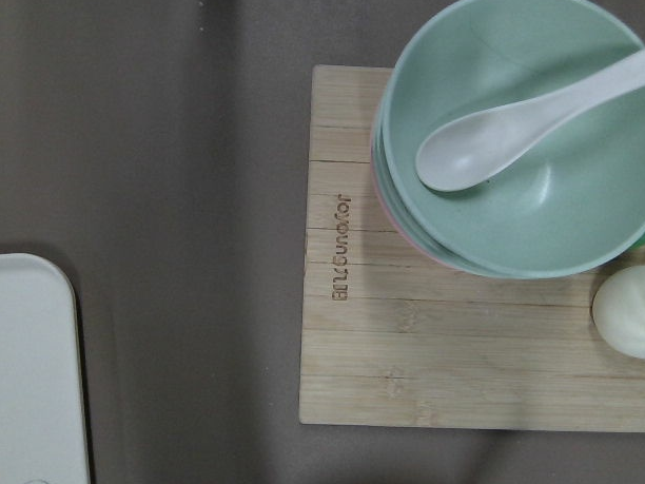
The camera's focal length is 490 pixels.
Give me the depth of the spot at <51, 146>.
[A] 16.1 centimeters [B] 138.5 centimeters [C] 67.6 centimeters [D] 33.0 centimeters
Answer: [D] 33.0 centimeters
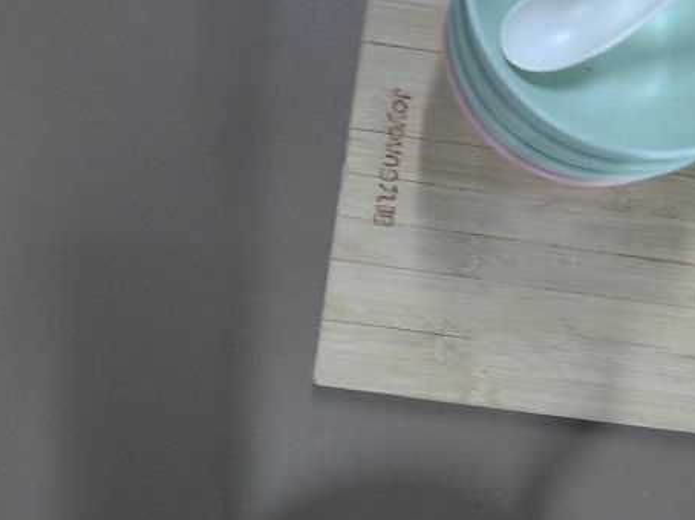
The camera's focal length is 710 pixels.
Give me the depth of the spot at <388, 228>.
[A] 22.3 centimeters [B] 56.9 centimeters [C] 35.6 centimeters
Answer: [C] 35.6 centimeters
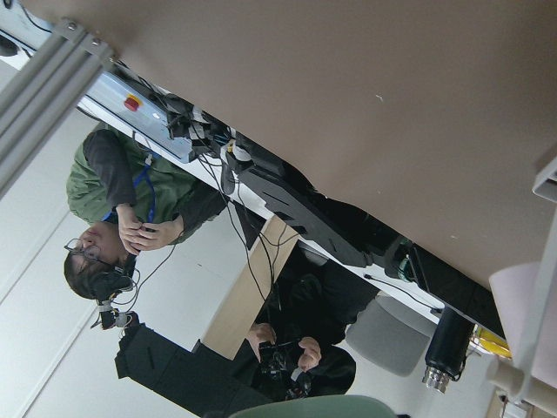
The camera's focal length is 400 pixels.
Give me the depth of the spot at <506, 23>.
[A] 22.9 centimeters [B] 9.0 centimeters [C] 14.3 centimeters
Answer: [A] 22.9 centimeters
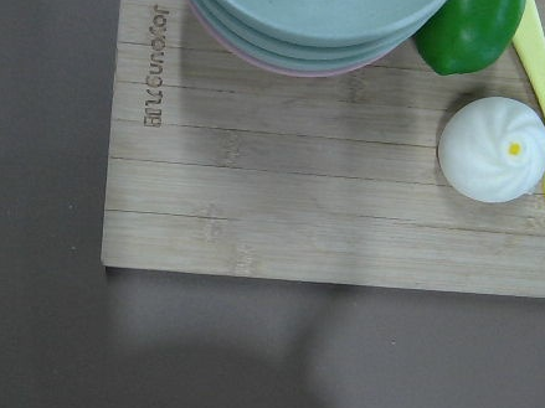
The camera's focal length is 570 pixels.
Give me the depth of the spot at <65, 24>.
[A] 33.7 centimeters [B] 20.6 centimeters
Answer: [A] 33.7 centimeters
